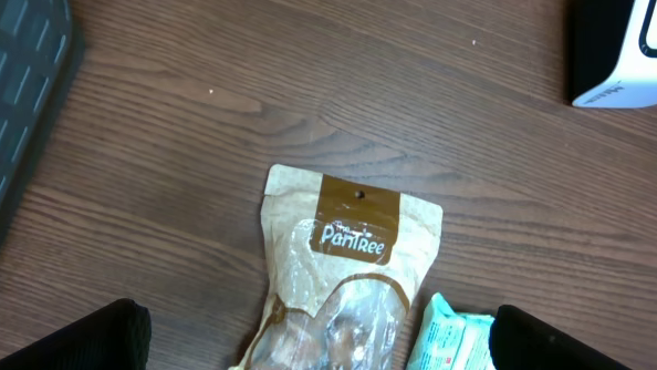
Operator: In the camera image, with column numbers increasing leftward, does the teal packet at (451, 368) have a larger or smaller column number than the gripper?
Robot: smaller
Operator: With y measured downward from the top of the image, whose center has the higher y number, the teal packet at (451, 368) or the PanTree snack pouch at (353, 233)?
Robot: the teal packet
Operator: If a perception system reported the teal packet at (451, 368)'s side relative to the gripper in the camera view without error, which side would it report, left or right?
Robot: right
